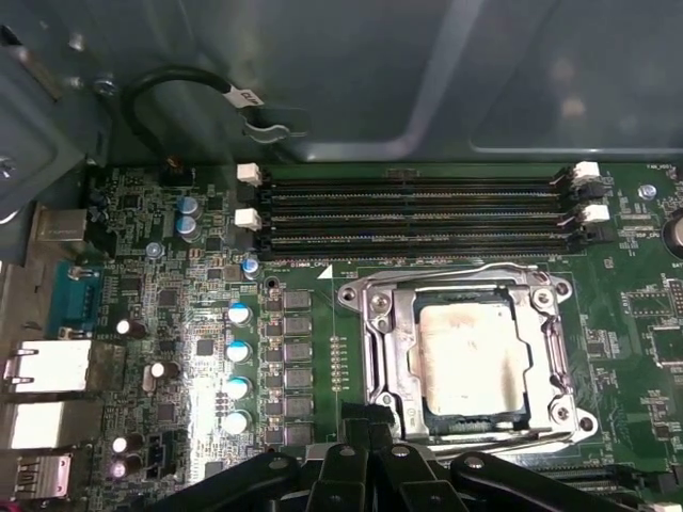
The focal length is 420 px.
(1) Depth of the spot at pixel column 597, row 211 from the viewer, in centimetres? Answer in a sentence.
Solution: From the lens, the spot at pixel column 597, row 211 is about 17.9 cm away.
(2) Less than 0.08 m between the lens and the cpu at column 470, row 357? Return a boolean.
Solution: false
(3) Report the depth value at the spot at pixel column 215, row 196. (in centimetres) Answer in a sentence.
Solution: The camera is separated from the spot at pixel column 215, row 196 by 19.2 cm.
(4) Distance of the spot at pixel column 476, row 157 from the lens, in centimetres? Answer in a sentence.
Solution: The distance from the camera to the spot at pixel column 476, row 157 is 20.2 cm.
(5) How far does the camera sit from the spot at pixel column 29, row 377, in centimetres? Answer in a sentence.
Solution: The spot at pixel column 29, row 377 is at a depth of 13.9 cm.
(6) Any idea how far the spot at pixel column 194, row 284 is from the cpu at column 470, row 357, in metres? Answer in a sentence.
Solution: The direct distance between the spot at pixel column 194, row 284 and the cpu at column 470, row 357 works out to 0.118 m.
